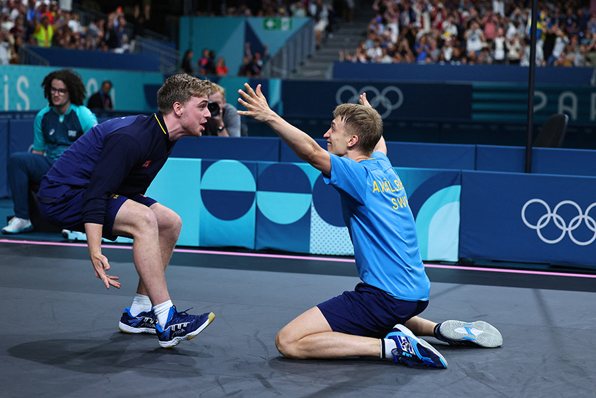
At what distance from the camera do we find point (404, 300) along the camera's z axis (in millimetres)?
3900

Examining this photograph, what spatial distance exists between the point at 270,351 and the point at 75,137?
14.6 ft

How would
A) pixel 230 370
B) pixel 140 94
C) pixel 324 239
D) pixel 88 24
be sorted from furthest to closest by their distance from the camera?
pixel 88 24, pixel 140 94, pixel 324 239, pixel 230 370

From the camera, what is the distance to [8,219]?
8.02 m

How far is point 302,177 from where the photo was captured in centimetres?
732

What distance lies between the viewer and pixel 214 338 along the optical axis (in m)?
4.39

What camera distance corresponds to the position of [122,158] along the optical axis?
3854mm

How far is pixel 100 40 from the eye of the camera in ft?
69.2

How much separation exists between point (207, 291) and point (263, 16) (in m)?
20.6

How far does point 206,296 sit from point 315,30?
1920 centimetres

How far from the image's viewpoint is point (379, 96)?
17.3 metres

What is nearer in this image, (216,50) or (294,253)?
(294,253)

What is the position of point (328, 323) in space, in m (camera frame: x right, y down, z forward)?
(0.18, 0.74, 3.94)

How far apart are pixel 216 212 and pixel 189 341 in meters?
3.21

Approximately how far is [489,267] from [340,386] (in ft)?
12.4

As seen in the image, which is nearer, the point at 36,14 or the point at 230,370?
the point at 230,370

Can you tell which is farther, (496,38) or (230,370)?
(496,38)

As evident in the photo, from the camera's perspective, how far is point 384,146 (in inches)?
187

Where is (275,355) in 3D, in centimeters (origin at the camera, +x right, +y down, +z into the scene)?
(-14, 96, 410)

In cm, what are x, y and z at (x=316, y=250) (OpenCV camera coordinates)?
(20, 57, 732)

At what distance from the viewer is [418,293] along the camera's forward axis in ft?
12.9

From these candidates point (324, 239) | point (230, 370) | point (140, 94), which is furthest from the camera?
point (140, 94)

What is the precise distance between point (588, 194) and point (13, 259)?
5.82m
